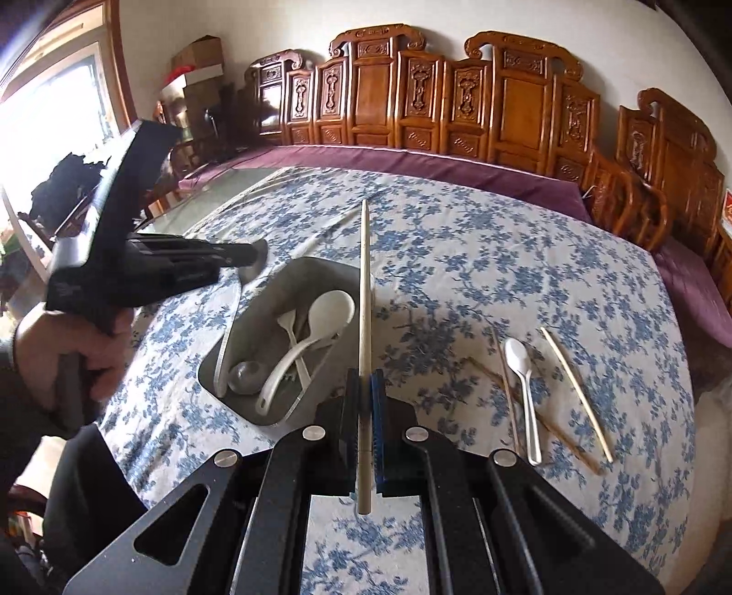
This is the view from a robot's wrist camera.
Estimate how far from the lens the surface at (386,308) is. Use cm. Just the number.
35.9

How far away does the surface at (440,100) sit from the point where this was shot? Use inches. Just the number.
38.0

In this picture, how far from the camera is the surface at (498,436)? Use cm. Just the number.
23.4

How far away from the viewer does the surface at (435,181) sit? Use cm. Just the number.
61.4

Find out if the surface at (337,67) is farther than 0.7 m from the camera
yes

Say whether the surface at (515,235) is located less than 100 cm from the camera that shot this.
yes

